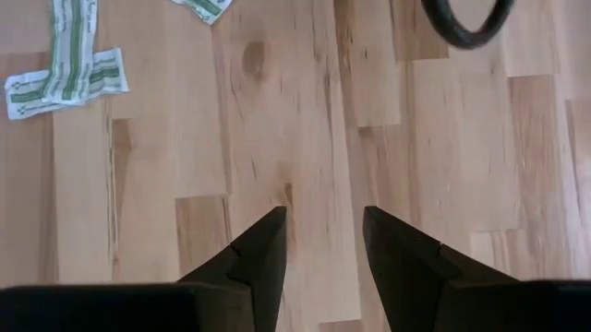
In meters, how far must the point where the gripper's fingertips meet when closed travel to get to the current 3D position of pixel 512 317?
0.070

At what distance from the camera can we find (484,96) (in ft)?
0.770

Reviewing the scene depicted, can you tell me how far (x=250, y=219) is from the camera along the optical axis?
8.90 inches

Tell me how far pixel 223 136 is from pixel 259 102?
1.49 inches

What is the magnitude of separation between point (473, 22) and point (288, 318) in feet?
0.893

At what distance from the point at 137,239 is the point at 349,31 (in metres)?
0.228

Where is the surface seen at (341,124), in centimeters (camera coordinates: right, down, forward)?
(3.3, -3.3, 23.1)

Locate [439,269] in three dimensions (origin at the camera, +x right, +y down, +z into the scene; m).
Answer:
(0.029, 0.021, 0.062)

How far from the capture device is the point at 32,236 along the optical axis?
0.222 m

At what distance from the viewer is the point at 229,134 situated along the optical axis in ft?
0.751

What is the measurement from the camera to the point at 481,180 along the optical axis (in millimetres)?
231

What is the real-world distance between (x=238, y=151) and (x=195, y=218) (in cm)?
6.0

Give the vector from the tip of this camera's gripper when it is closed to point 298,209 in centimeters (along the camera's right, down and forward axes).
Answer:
(-1.0, 1.4, 11.8)

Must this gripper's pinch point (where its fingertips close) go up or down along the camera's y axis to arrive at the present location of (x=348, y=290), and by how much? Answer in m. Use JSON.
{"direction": "down", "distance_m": 0.075}

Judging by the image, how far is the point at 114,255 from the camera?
0.222 m

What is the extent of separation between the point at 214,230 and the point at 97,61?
0.518ft

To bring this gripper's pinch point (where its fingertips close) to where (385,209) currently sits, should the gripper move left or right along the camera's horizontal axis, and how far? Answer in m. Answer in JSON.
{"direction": "right", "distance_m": 0.056}

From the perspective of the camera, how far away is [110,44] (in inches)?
9.07

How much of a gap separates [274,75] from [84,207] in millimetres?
175

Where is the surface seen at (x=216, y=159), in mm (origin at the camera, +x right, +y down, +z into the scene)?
(-62, -6, 228)

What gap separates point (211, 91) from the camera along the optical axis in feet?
0.756

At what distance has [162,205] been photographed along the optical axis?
225 millimetres
